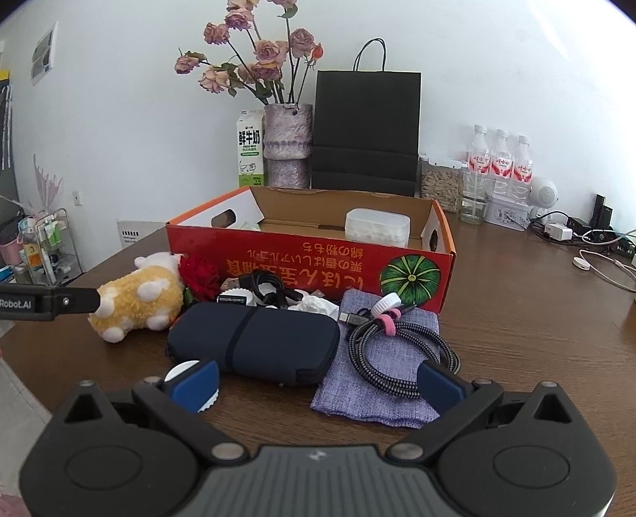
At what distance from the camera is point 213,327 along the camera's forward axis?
229mm

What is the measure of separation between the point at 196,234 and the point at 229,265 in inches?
2.10

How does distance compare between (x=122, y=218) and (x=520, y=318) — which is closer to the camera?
(x=520, y=318)

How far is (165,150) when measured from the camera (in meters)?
0.971

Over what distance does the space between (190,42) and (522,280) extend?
1.124 metres

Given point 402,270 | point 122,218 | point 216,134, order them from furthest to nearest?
point 122,218, point 216,134, point 402,270

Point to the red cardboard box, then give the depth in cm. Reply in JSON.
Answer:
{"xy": [319, 264], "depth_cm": 30.3}

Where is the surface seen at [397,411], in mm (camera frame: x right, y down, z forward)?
(53, 100, 179)

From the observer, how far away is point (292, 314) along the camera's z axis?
0.799 ft

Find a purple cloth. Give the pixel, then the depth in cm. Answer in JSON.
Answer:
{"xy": [379, 403], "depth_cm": 18.6}

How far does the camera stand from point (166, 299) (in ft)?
0.836

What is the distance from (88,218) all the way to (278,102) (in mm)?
1248

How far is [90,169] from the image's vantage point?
44.39 inches

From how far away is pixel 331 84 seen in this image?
2.118ft

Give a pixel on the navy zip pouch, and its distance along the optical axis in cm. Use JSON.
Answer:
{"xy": [257, 339], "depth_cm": 21.5}

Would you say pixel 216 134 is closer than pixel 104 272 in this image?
No

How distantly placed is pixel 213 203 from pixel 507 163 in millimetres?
671

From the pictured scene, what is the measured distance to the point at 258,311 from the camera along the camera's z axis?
244mm

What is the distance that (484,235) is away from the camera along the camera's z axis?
0.537 meters

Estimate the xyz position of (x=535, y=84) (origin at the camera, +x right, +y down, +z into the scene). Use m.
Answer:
(0.557, -0.472, 0.545)
